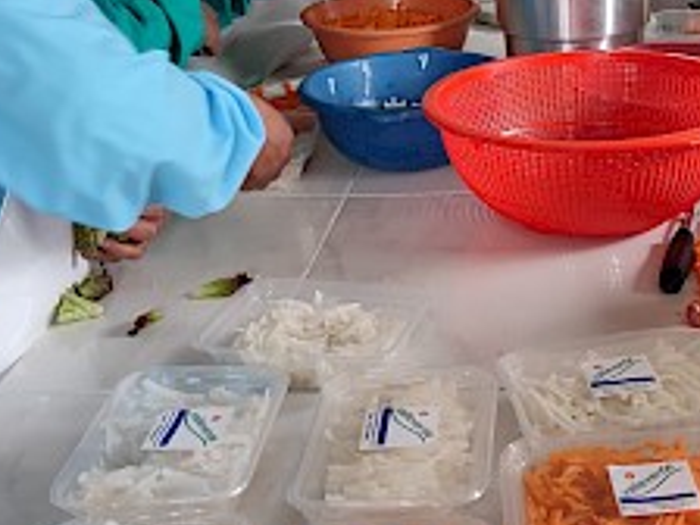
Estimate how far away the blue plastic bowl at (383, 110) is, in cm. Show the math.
Edge pixels: (299, 84), (492, 60)
Actual size ≈ 29.5 cm
Apparent size = √((492 − 299)² + (84 − 60)²) = 194 px
Focal length ≈ 1130 px
Distance = focal length × actual size / apparent size = 1130 × 29.5 / 194 = 171.8 cm
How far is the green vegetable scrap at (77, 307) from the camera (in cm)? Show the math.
Edge pixels: (52, 316), (103, 307)
Actual size ≈ 5.9 cm
Apparent size = √((103 − 52)² + (316 − 307)²) = 52 px
Distance = focal length × actual size / apparent size = 1130 × 5.9 / 52 = 128.2 cm
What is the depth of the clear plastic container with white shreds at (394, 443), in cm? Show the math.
Edge pixels: (301, 454), (493, 454)
Actual size ≈ 16.7 cm
Apparent size = 493 − 301 = 192 px
Distance = focal length × actual size / apparent size = 1130 × 16.7 / 192 = 98.3 cm
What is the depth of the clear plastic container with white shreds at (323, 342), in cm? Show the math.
Edge pixels: (206, 324), (417, 337)
Actual size ≈ 22.6 cm
Apparent size = √((417 − 206)² + (337 − 324)²) = 211 px
Distance = focal length × actual size / apparent size = 1130 × 22.6 / 211 = 121.0 cm
